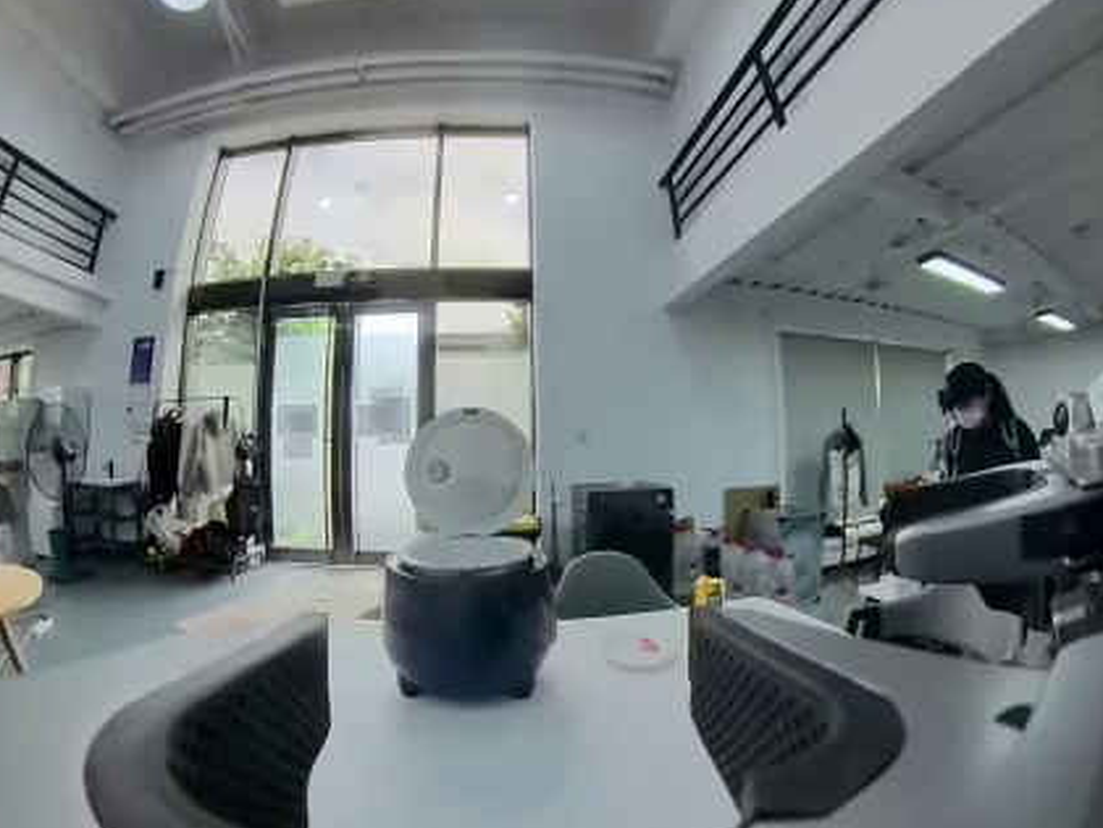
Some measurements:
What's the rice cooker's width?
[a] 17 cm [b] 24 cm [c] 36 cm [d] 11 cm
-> [b] 24 cm
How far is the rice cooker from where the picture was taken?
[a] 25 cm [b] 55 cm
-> [b] 55 cm
